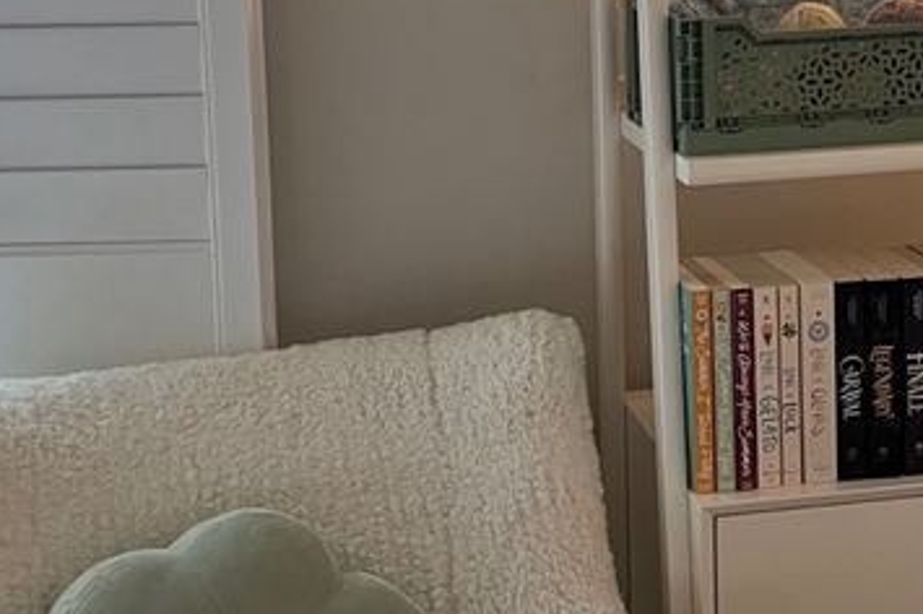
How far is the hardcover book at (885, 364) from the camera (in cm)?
199.1
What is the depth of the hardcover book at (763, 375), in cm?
196.1
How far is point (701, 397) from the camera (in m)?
1.948
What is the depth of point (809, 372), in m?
1.973
